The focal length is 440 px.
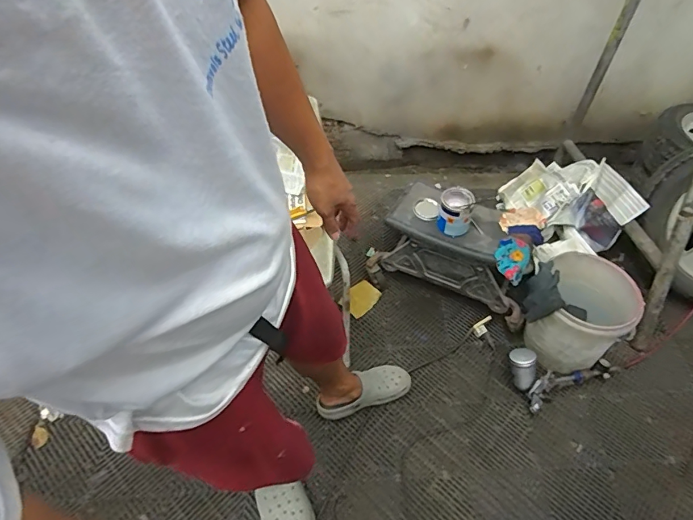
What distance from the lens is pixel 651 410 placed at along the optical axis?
1267 mm

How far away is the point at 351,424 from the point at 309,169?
36.30 inches

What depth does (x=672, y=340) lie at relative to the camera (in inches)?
55.56

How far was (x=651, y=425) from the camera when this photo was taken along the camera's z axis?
124.5 cm

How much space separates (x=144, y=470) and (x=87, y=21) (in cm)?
130.4

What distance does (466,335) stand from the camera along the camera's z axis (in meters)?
1.487

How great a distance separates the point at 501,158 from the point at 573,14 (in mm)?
738

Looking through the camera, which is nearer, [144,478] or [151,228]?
[151,228]

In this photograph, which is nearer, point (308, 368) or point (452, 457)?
point (308, 368)

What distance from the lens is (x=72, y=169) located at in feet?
0.750

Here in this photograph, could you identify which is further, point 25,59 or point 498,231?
point 498,231

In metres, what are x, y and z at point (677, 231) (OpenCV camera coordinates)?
(0.978, -0.085, 1.185)

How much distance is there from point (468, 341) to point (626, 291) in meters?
0.515

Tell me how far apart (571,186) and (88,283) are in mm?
1719

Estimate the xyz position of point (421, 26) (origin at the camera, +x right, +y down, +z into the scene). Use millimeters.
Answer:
(306, -929, 1717)

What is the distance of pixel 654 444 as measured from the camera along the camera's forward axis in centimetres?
121.5

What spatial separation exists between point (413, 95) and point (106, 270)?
6.395ft

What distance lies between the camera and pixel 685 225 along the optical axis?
116.6 cm

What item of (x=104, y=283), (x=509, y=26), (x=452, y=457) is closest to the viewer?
(x=104, y=283)

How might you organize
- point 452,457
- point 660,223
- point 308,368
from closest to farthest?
point 308,368
point 452,457
point 660,223

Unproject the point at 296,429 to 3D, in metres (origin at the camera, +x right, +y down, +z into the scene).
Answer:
(-0.085, 0.309, 0.836)

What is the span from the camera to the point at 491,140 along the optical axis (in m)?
2.139

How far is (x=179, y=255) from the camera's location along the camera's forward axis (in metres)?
0.326
